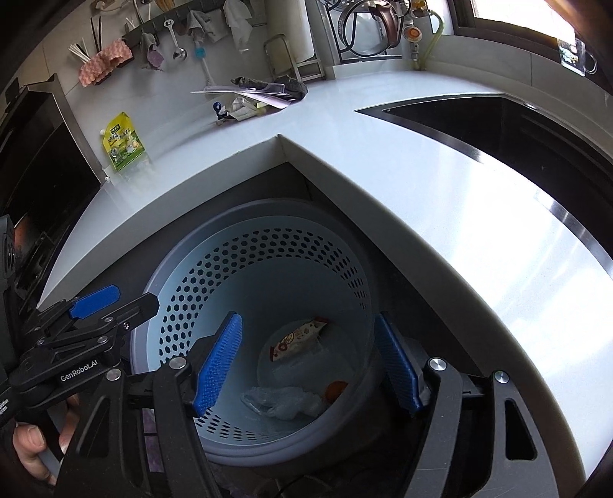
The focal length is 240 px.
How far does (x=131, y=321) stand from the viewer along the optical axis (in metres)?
0.12

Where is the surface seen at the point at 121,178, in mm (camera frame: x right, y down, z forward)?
(-465, -206, 423)

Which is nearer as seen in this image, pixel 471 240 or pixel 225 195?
pixel 471 240

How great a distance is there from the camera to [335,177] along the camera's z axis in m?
0.15

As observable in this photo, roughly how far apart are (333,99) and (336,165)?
0.23 meters

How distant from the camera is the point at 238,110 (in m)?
0.32

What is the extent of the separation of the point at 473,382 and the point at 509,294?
38 mm

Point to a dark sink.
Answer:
(517, 130)

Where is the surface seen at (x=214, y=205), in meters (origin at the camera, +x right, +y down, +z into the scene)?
(-0.111, -0.066, 0.261)

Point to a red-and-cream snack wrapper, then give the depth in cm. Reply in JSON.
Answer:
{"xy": [297, 338], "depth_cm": 39.8}

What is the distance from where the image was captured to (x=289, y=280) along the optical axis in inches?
13.78

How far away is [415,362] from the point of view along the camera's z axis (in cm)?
7.4

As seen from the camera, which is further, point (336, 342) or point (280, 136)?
point (336, 342)

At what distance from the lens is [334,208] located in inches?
8.83

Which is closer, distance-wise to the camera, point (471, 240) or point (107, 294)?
point (471, 240)

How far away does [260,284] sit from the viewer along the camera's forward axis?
35.5 centimetres

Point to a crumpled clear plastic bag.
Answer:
(283, 400)

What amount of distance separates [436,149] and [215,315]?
0.34 metres

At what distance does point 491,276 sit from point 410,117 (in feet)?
0.85

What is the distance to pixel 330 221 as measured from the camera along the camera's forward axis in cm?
22.1
